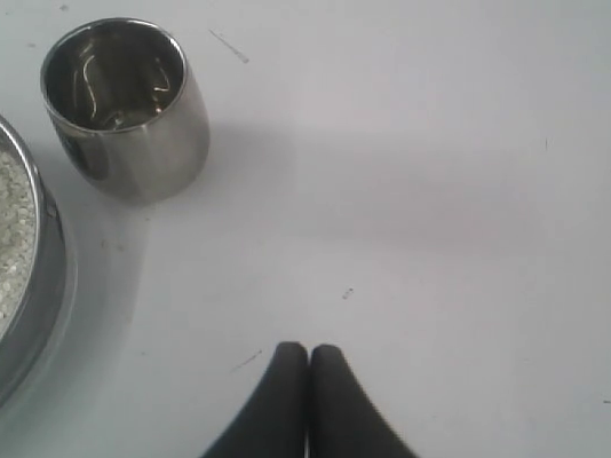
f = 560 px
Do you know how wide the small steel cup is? About 0.075 meters
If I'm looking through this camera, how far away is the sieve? About 0.292 meters
